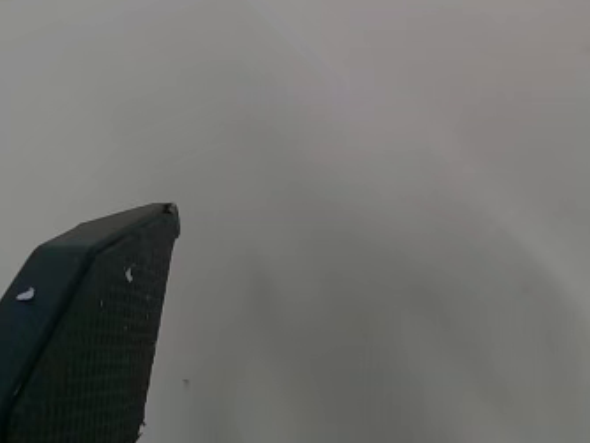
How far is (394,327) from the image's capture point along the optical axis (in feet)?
0.60

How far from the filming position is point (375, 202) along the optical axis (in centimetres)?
20.3

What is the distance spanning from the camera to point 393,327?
18.3 centimetres

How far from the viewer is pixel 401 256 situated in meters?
0.19

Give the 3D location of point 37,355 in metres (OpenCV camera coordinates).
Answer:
(-0.023, 0.012, 0.065)

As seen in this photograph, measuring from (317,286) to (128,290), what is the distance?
107 millimetres

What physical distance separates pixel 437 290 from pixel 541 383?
0.117 feet

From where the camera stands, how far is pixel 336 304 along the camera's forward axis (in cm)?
18.7

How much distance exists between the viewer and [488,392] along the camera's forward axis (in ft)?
0.56

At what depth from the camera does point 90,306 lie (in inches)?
2.96

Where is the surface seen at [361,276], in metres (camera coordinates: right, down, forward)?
(0.018, 0.015, 0.191)

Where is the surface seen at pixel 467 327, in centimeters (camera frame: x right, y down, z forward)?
(4.5, 2.7, 18.0)

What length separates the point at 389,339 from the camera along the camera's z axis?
0.18 meters

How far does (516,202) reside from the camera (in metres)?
0.20

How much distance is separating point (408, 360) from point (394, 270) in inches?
1.00
